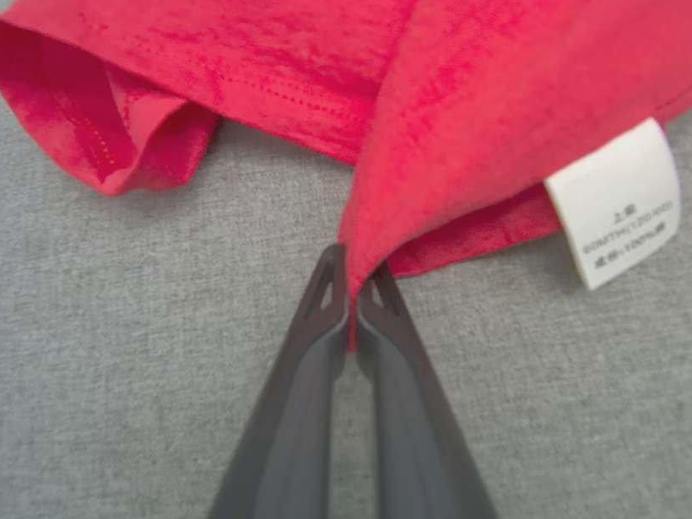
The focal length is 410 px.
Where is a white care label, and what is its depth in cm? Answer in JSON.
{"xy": [615, 204], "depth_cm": 9.0}
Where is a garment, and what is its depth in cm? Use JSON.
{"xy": [434, 70], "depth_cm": 9.5}
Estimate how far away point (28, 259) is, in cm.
12.0
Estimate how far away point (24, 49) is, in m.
0.114
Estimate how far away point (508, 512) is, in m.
0.090
